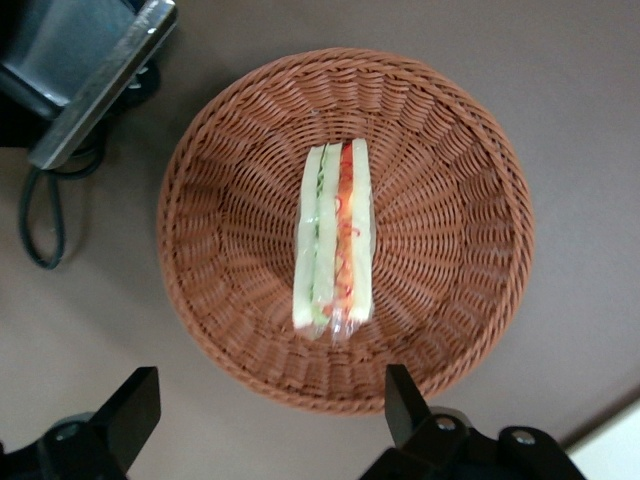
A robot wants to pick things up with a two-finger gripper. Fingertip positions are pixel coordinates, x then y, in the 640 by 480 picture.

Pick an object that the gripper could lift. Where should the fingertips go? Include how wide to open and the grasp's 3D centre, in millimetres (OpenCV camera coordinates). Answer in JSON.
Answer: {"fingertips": [[268, 273], [401, 264]], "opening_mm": 89, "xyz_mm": [7, 16, 258]}

